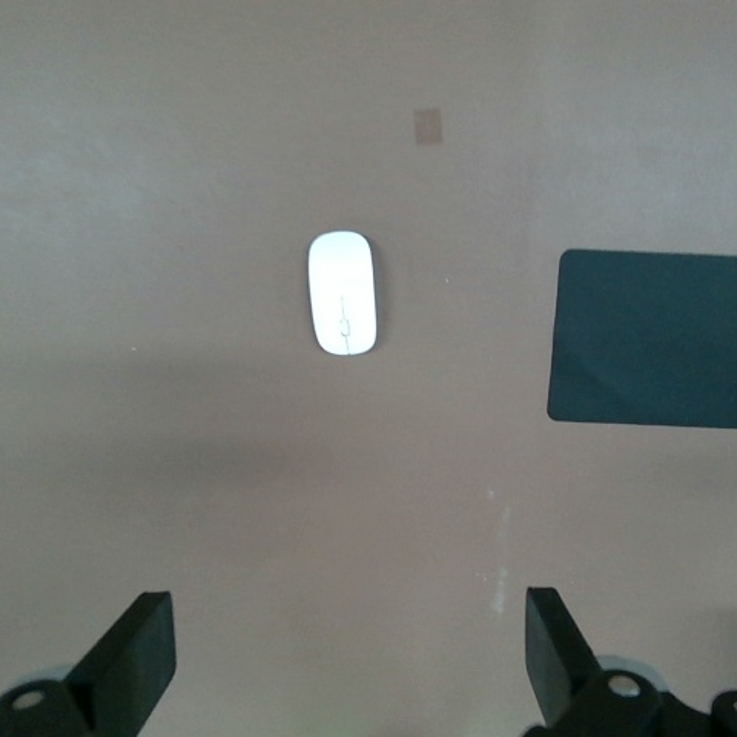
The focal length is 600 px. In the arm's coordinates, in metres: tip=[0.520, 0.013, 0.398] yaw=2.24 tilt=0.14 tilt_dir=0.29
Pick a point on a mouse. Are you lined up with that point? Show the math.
Mouse: pixel (340, 260)
Going straight down, the gripper lands at: (401, 347)
Offset right in the picture ≈ -0.054 m
Offset up in the picture ≈ 0.083 m
Picture right, in the arm's axes = (cos(yaw), sin(yaw)) = (cos(2.24), sin(2.24)) = (-0.620, 0.784)
Picture up, in the arm's axes = (-sin(yaw), cos(yaw)) = (-0.784, -0.620)
Move = offset right × picture right + offset up × picture up = -0.054 × (-0.620, 0.784) + 0.083 × (-0.784, -0.620) = (-0.032, -0.094) m
New position = tip + move = (0.520, 0.013) + (-0.032, -0.094) = (0.488, -0.081) m
Length of the move = √((-0.032)² + (-0.094)²) = 0.099 m
Lined up (within 0.02 m)? 0.099 ≥ 0.02, so no
